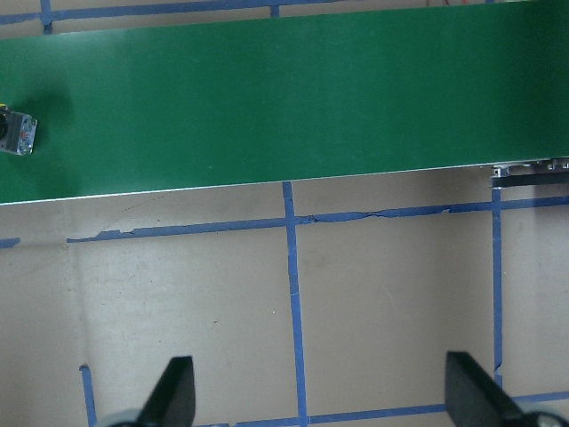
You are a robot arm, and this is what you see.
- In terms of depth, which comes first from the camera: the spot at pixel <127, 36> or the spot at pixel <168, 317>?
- The spot at pixel <127, 36> is closest.
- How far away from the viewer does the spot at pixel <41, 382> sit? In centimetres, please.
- The spot at pixel <41, 382> sits about 47.5 cm away.
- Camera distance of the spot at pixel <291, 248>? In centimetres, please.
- 47.1 cm.
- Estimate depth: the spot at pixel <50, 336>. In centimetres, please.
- The camera is 47.0 cm from the spot at pixel <50, 336>.
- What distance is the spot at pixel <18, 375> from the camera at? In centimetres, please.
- The camera is 47.3 cm from the spot at pixel <18, 375>.
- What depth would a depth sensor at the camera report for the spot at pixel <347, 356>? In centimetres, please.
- Approximately 48.7 cm.
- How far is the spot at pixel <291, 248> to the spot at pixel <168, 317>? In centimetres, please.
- The distance is about 16.1 cm.
